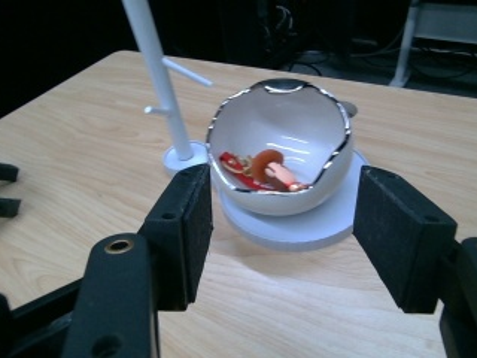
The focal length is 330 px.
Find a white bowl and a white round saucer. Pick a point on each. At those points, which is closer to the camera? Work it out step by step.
White bowl: at (282, 115), depth ≈ 35.5 cm
White round saucer: at (304, 231), depth ≈ 30.5 cm
Comparison: 30.5 < 35.5
Closer: white round saucer
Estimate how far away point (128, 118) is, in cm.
51.7
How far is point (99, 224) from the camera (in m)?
0.36
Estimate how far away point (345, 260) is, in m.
0.29
